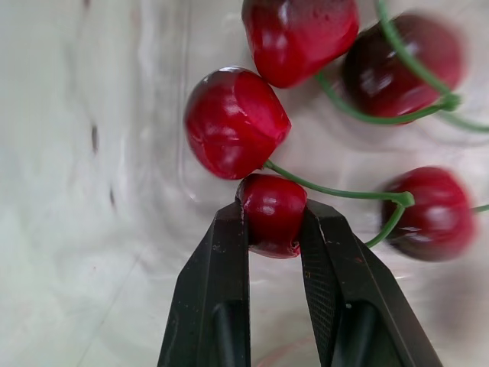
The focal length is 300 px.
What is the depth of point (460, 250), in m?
0.091
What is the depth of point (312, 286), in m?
0.080
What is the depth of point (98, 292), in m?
0.131
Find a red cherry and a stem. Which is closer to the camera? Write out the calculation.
Red cherry: at (296, 36), depth ≈ 7.1 cm
Stem: at (394, 219), depth ≈ 9.6 cm
Compare the depths: 7.1 < 9.6
Answer: red cherry
